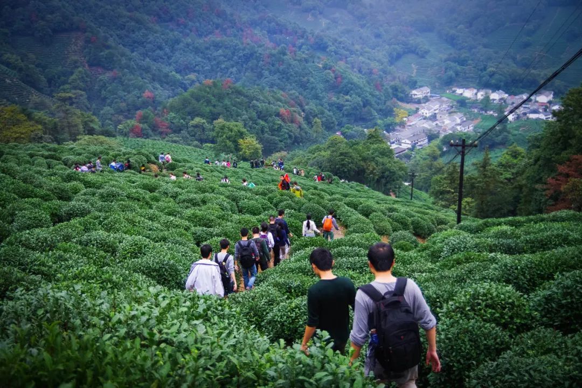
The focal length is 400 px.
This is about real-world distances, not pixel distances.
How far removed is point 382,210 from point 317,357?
65.4 feet

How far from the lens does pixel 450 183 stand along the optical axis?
54.5m

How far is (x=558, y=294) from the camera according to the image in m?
5.54

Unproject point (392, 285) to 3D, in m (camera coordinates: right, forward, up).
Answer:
(0.96, 3.78, -0.88)

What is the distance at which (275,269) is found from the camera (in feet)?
31.3

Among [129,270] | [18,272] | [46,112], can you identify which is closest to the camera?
[18,272]

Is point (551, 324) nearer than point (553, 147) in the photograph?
Yes

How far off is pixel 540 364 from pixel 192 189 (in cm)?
1629

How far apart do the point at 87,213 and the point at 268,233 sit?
5.98 meters

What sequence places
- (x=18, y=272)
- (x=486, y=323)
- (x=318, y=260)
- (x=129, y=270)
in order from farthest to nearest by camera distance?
(x=129, y=270) > (x=18, y=272) > (x=486, y=323) > (x=318, y=260)

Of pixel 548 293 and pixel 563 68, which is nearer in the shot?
pixel 548 293

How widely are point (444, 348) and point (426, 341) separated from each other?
1.15ft

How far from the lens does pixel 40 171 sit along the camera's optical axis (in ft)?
57.2

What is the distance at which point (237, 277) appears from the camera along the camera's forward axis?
11.0 m

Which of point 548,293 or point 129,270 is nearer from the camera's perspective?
point 548,293

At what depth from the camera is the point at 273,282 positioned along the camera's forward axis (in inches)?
311

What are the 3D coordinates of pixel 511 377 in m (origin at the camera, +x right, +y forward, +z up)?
(2.23, 4.02, -1.86)

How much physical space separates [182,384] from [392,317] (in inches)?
72.6

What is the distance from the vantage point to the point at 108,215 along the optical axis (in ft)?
38.7

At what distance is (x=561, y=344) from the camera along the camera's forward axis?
14.8ft

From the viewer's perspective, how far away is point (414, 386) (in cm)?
386

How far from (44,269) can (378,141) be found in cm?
6880

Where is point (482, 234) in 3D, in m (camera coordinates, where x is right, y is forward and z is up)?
(6.00, 12.41, -1.26)
